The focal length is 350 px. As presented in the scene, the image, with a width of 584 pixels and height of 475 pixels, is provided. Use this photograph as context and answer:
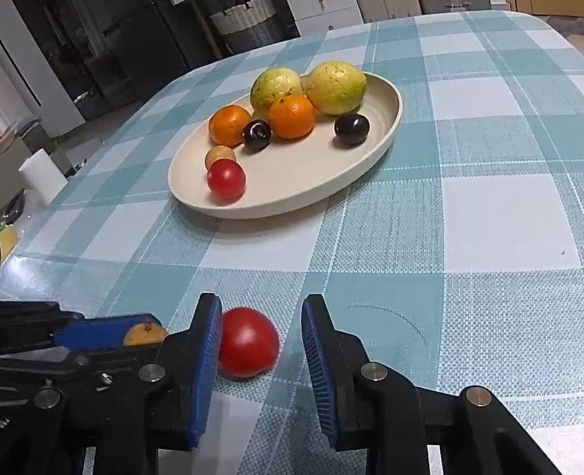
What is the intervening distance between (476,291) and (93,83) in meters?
3.039

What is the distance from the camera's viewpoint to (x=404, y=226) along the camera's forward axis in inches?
7.73

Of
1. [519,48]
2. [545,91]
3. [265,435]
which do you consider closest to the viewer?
[265,435]

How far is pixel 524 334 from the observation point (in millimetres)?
128

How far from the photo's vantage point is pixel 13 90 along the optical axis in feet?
7.837

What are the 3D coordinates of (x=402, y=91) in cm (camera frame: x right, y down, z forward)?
(10.9, -13.7, 30.6)

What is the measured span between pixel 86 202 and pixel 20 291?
0.140 meters

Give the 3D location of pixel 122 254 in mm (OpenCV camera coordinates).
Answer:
(-142, 15, 273)

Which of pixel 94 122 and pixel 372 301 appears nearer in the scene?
pixel 372 301

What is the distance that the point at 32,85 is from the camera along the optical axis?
7.730ft

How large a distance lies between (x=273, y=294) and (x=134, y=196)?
0.224m

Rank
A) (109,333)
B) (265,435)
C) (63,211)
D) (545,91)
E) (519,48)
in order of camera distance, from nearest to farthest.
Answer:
(265,435) < (109,333) < (545,91) < (519,48) < (63,211)

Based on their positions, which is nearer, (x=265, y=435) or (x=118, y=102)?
(x=265, y=435)

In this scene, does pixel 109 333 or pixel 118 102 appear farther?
pixel 118 102

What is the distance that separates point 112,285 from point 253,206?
0.440 ft

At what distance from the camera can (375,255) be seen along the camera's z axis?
190 mm

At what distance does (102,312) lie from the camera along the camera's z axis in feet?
0.751

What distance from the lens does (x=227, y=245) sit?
0.236 metres

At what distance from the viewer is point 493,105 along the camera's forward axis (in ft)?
0.804

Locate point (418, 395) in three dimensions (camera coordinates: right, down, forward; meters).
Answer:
(0.030, 0.037, 0.072)

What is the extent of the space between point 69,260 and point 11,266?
0.133 meters

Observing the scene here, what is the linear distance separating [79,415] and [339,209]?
18.9 cm

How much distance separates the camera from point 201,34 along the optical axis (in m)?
1.899
